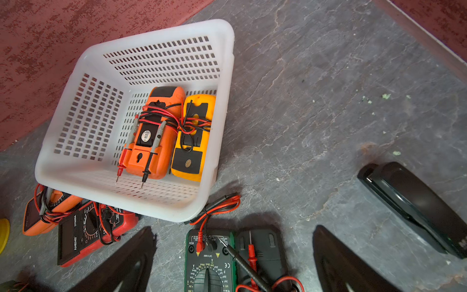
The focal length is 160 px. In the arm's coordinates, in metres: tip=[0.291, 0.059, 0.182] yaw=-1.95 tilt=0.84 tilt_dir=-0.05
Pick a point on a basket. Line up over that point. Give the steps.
Basket: pixel (223, 76)
Going straight down, the gripper lands at: (270, 214)
Error right in the picture: about -0.032 m
Error up in the picture: about 0.157 m
Picture right, in the arm's axes = (cos(yaw), sin(yaw)) = (cos(-1.95), sin(-1.95)) = (-0.370, -0.929)
Picture up, in the arm's axes = (-sin(yaw), cos(yaw)) = (0.929, -0.370)
Move = error right * picture right + error up * picture up = -0.032 * (-0.370, -0.929) + 0.157 * (0.929, -0.370) = (0.158, -0.028) m
Target = tip + move = (0.291, 0.059) + (0.158, -0.028) = (0.449, 0.031) m
Length of the move = sqrt(0.158^2 + (-0.028)^2) = 0.160 m
Lined up before moving (within 0.02 m)? 0.160 >= 0.02, so no
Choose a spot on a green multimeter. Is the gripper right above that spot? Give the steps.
Green multimeter: pixel (210, 265)
Going straight down, the gripper lands at: (270, 214)
Error right in the picture: about -0.087 m
Error up in the picture: about -0.067 m
Picture right, in the arm's axes = (cos(yaw), sin(yaw)) = (cos(-1.95), sin(-1.95)) = (-0.370, -0.929)
Picture up, in the arm's axes = (-sin(yaw), cos(yaw)) = (0.929, -0.370)
Move = error right * picture right + error up * picture up = -0.087 * (-0.370, -0.929) + (-0.067) * (0.929, -0.370) = (-0.030, 0.106) m
Target = tip + move = (0.291, 0.059) + (-0.030, 0.106) = (0.261, 0.165) m
Length of the move = sqrt((-0.030)^2 + 0.106^2) = 0.110 m
Lined up (within 0.02 m)? 0.110 >= 0.02, so no
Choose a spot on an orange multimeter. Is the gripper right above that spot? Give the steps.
Orange multimeter: pixel (151, 141)
Going straight down, the gripper lands at: (270, 214)
Error right in the picture: about -0.190 m
Error up in the picture: about 0.110 m
Picture right, in the arm's axes = (cos(yaw), sin(yaw)) = (cos(-1.95), sin(-1.95)) = (-0.370, -0.929)
Picture up, in the arm's axes = (-sin(yaw), cos(yaw)) = (0.929, -0.370)
Move = error right * picture right + error up * picture up = -0.190 * (-0.370, -0.929) + 0.110 * (0.929, -0.370) = (0.172, 0.136) m
Target = tip + move = (0.291, 0.059) + (0.172, 0.136) = (0.463, 0.195) m
Length of the move = sqrt(0.172^2 + 0.136^2) = 0.219 m
Lined up (within 0.02 m)? 0.219 >= 0.02, so no
